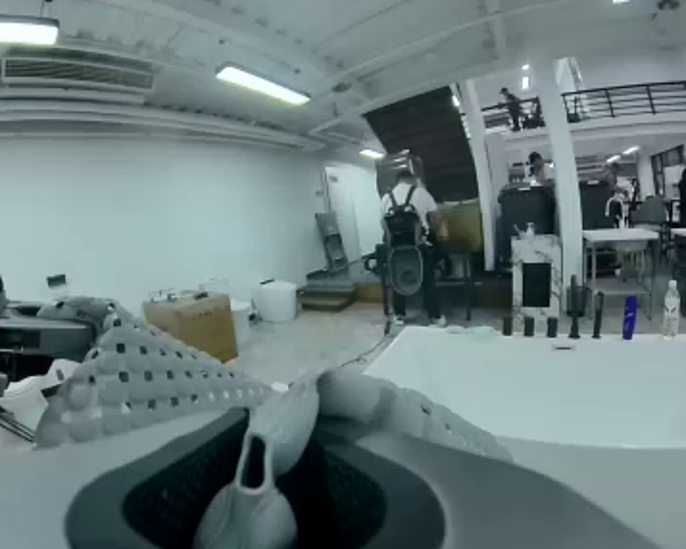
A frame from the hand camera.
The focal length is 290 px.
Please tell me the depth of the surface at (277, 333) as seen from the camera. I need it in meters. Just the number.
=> 3.19
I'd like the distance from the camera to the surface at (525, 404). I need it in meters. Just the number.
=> 0.86
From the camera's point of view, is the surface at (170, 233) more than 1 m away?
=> yes
